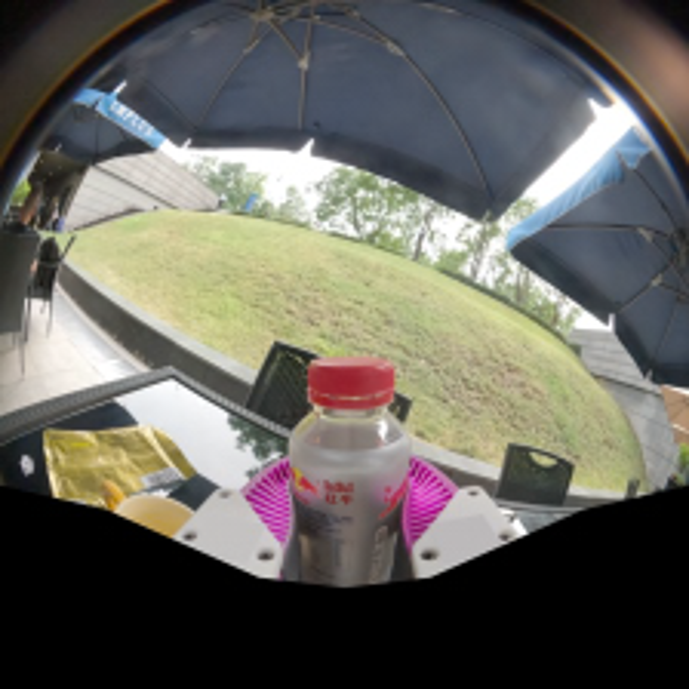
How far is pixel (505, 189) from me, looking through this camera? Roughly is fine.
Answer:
112 cm or so.
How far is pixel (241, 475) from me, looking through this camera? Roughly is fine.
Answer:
36 cm or so.
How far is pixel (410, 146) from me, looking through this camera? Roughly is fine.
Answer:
124 cm or so.
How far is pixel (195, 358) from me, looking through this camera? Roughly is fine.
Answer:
181 cm or so.
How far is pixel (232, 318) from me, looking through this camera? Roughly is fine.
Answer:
296 cm or so.
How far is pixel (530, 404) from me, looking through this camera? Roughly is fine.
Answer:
323 cm or so.
